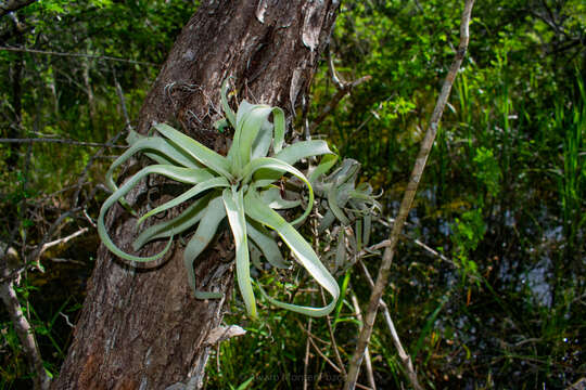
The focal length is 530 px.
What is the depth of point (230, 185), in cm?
80.0
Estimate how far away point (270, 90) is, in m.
0.933
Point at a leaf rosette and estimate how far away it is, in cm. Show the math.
Position in the image: (228, 198)
Endpoints: (128, 148), (336, 283)
Span in pixels = √((336 - 128)² + (283 - 148)²) = 248 px
Physical span ≈ 38.0 cm
Distance = focal length · physical span / span in pixels = 530 · 38.0 / 248 = 81.2 cm
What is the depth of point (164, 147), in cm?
81.2
